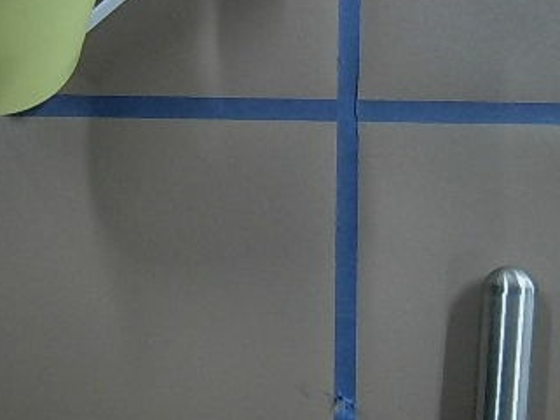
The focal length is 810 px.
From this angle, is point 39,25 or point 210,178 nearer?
point 39,25

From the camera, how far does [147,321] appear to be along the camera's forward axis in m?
0.362

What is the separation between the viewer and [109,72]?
363 millimetres

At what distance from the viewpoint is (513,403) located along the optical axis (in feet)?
1.172

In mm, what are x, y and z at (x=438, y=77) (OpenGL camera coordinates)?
(72, 60, -370)

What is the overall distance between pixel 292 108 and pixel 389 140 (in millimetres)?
46

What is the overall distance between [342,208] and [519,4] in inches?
4.83

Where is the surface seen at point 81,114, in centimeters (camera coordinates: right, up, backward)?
(-8.8, 4.2, -36.3)

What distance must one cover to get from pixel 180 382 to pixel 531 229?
0.174 metres

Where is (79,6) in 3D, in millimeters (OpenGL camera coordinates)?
(-60, 61, -245)

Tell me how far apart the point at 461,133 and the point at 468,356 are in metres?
0.102

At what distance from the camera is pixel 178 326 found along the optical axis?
0.362 metres

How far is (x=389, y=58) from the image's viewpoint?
370 mm

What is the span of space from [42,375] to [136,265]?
2.53 inches

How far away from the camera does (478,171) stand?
0.370 metres

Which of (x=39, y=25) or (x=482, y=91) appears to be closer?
(x=39, y=25)

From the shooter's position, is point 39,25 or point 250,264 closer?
point 39,25

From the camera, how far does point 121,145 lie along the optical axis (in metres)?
0.363

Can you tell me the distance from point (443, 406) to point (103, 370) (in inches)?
6.09

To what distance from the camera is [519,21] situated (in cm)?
37.3

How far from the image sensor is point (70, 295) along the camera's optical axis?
36.0 cm
